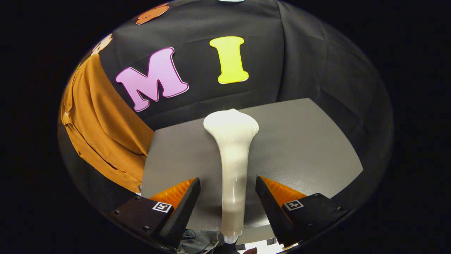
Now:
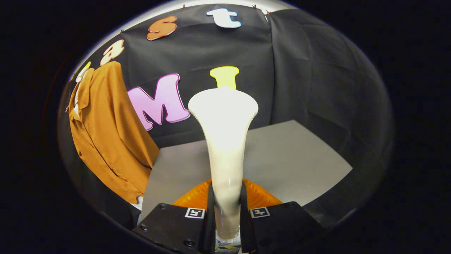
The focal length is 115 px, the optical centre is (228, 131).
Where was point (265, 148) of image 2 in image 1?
[275, 132]
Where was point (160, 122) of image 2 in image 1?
[156, 99]
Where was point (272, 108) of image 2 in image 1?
[281, 81]
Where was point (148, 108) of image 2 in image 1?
[142, 86]
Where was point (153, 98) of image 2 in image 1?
[146, 75]
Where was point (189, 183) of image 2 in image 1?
[185, 176]
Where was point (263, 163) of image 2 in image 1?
[273, 152]
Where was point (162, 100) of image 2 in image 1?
[156, 76]
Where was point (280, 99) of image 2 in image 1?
[291, 73]
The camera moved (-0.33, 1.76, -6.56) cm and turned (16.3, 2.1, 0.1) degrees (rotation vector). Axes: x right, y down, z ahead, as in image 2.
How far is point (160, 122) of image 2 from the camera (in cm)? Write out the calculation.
Match in image 1: (156, 99)
Lens distortion: too large to triangulate
Depth by eye ≈ 63.3 cm
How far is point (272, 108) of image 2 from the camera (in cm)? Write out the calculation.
Match in image 1: (281, 81)
Lens distortion: too large to triangulate
Depth by eye ≈ 76.2 cm
